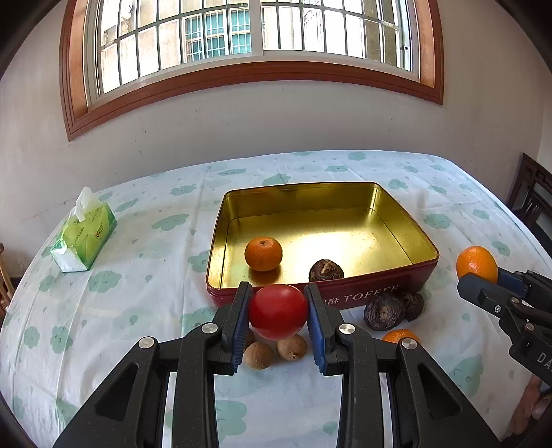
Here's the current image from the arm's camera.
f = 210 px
Q1. Please tell me whether the brown wrinkled fruit @ [326, 270] or the cloud-printed tablecloth @ [138, 275] is farther from the camera.
A1. the cloud-printed tablecloth

Q2. The red tomato @ [277, 311] — depth?
A2. 3.8 inches

Q3. Tell me if the red tin @ [403, 282] is farther away than the surface at [286, 156].
A3. no

